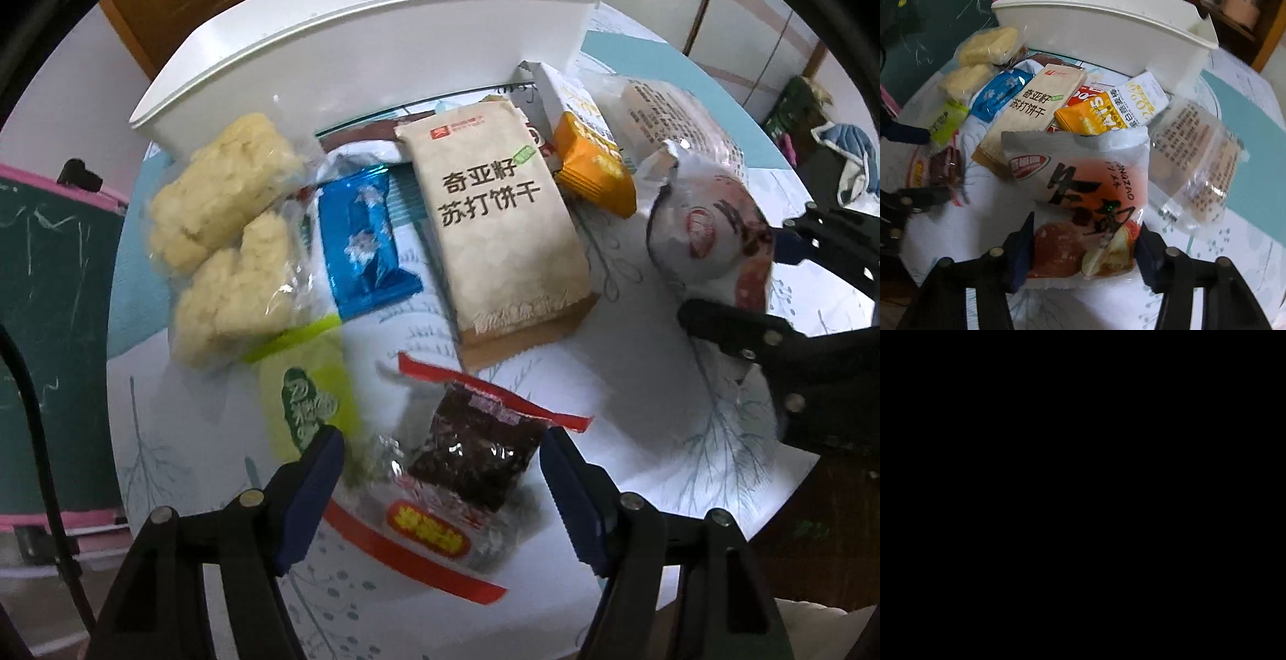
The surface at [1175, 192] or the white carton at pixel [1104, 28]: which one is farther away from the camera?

The white carton at pixel [1104, 28].

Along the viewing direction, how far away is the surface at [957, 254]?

0.120 metres.

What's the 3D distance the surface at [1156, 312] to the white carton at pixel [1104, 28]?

0.268 metres.

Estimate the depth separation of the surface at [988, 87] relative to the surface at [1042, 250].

0.087 metres.

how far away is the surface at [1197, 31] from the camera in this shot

0.241 metres.

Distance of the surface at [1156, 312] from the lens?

0.102 metres.

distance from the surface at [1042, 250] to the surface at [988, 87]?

0.177 metres.

